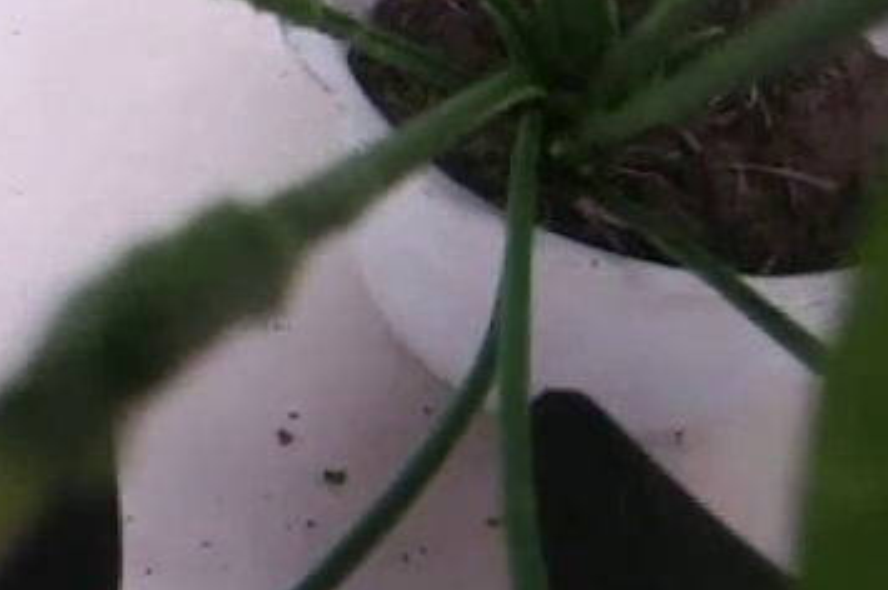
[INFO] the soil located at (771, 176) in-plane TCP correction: 7 cm right / 0 cm up
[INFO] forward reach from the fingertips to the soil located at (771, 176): 8 cm
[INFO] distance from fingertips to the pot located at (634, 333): 7 cm
